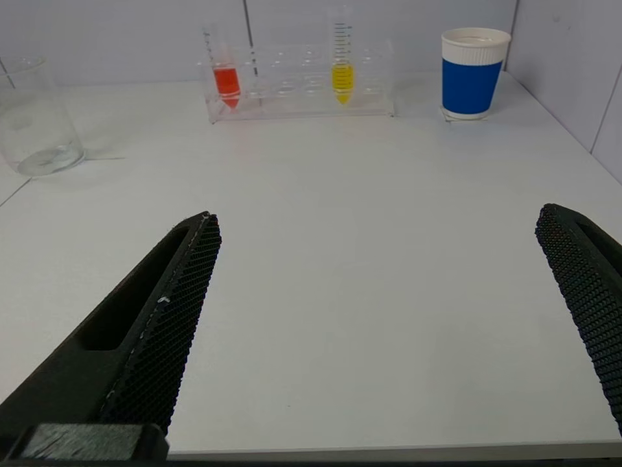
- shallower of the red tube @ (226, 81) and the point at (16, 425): point at (16, 425)
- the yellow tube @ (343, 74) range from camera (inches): 20.2
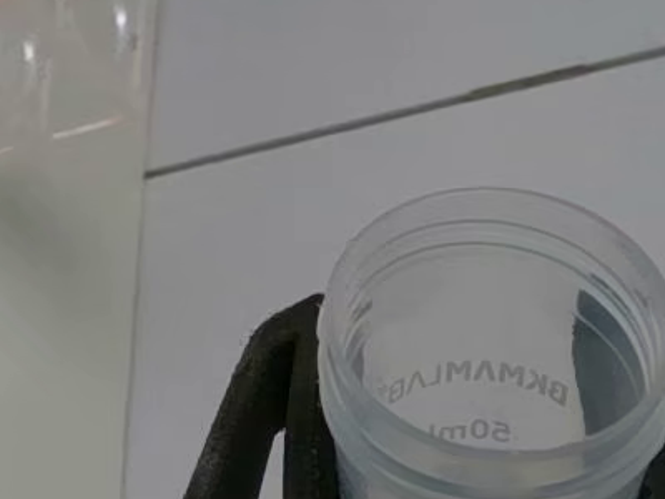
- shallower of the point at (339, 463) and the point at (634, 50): point at (339, 463)
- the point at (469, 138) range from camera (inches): 16.5
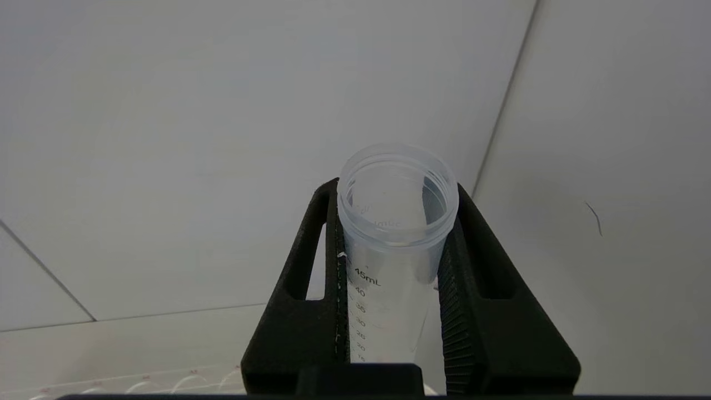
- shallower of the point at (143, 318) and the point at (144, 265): point at (144, 265)
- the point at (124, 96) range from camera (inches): 9.2
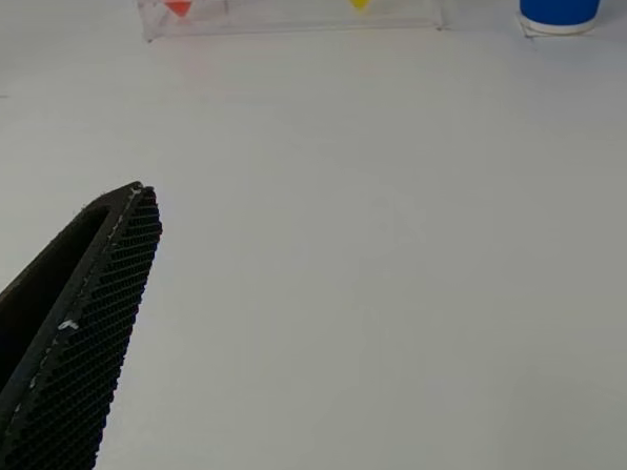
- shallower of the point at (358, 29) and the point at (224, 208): point at (224, 208)
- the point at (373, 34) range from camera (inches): 20.7
